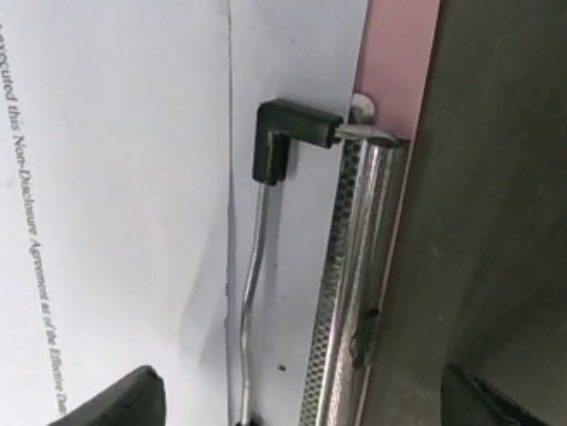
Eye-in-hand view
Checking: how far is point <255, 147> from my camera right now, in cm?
The camera is 13.3 centimeters from point <255, 147>.
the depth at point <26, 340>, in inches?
Around 6.9 inches.
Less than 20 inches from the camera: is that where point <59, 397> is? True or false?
True.
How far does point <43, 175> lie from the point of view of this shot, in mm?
Somewhere near 153 millimeters.
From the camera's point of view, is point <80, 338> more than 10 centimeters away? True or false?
True.
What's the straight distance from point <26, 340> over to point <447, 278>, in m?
I get 0.109 meters.
